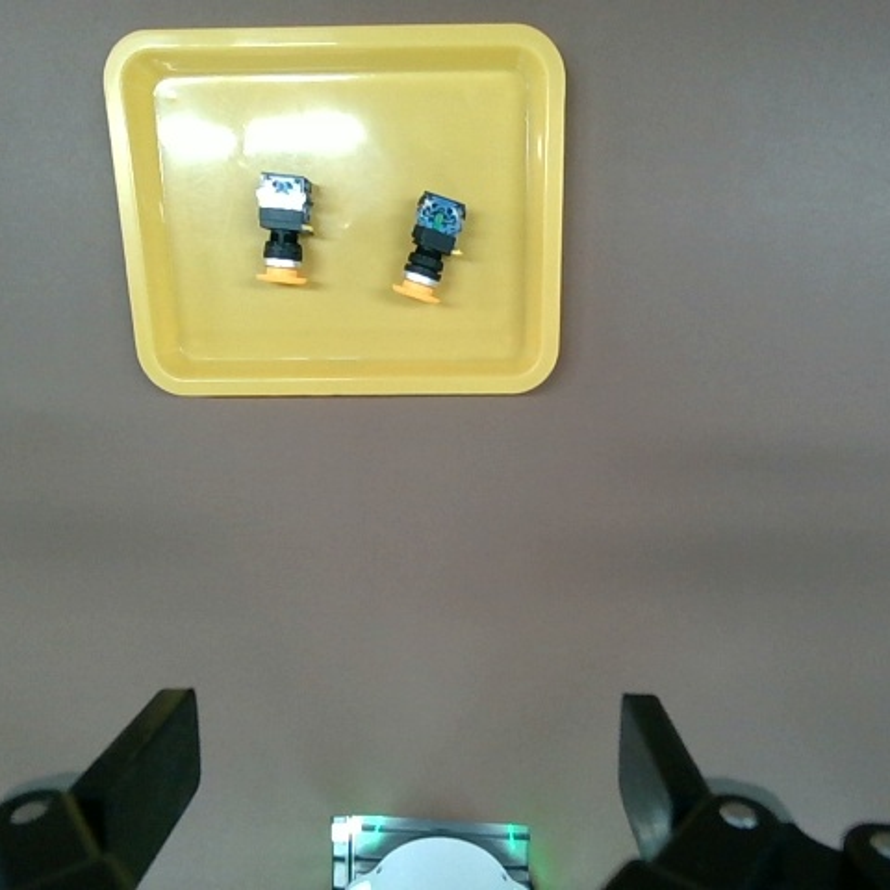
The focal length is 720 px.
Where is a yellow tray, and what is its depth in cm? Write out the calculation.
Position in the image: (388, 115)
Edges: (120, 213), (560, 207)
Span in the image = √((560 - 120)² + (213 - 207)²) = 440 px
Actual span ≈ 33.4 cm
Depth = focal length · actual span / span in the image = 720 · 33.4 / 440 = 54.7 cm
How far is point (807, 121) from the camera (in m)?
0.539
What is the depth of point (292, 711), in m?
0.676
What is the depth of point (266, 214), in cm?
53.4
